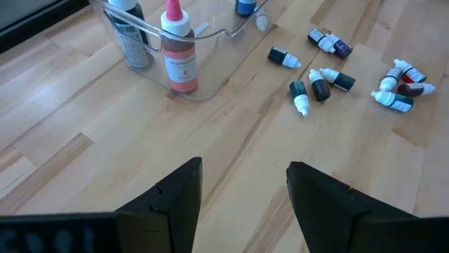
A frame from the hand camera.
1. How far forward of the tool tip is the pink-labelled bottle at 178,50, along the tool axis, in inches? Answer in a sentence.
Counting only the direction the gripper points, the pink-labelled bottle at 178,50 is ahead of the jaw tips by 5.7 in.
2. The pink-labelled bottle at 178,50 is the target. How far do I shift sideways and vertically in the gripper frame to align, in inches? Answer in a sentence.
The sideways and vertical offset from the gripper's axis to the pink-labelled bottle at 178,50 is 2.3 in to the left and 2.0 in up.
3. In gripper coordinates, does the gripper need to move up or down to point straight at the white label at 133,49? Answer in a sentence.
For pointing at the white label at 133,49, the required vertical shift in the gripper's frame is up.
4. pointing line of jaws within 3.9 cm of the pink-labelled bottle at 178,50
No
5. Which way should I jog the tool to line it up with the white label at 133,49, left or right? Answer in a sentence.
Measured against the claw, the white label at 133,49 lies left.
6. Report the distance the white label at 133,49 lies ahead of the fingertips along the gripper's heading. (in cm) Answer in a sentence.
Along the tool axis, the white label at 133,49 sits beyond the tool tip by 18.1 cm.
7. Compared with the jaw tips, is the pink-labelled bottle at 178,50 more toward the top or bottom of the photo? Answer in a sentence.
The pink-labelled bottle at 178,50 is nearer the top of the photo than the jaw tips.
